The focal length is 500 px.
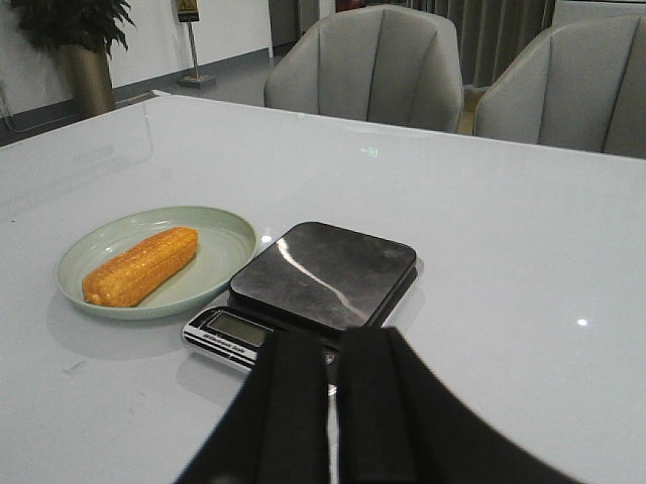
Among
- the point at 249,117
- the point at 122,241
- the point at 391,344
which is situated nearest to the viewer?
the point at 391,344

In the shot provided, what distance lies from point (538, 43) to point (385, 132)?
42.2 cm

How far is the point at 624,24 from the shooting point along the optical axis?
39.79 inches

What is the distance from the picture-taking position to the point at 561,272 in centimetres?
51.4

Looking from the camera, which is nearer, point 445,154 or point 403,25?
point 445,154

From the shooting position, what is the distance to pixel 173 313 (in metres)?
0.443

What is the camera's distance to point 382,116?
1265 mm

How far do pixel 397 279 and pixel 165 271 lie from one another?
22.6 centimetres

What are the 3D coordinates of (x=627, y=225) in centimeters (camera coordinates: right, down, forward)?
(36.6, -0.6, 59.8)

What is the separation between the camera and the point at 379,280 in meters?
0.438

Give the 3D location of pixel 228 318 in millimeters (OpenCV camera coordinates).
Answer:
(-77, 74, 420)

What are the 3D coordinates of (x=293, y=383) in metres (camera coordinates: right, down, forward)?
(-0.005, 0.028, 0.092)

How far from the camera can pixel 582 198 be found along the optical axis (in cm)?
66.3

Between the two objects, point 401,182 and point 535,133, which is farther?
point 535,133

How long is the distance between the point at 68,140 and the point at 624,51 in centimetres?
109.5

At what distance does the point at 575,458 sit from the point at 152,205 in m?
0.552

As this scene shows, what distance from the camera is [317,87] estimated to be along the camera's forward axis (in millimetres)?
1284

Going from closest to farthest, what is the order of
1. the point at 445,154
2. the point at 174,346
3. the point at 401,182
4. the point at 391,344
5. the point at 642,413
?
the point at 391,344 < the point at 642,413 < the point at 174,346 < the point at 401,182 < the point at 445,154

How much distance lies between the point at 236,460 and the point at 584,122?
1.165 m

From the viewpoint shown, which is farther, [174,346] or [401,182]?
[401,182]

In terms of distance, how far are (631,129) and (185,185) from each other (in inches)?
34.82

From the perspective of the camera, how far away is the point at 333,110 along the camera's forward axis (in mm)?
1299

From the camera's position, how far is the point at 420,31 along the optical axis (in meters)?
1.166
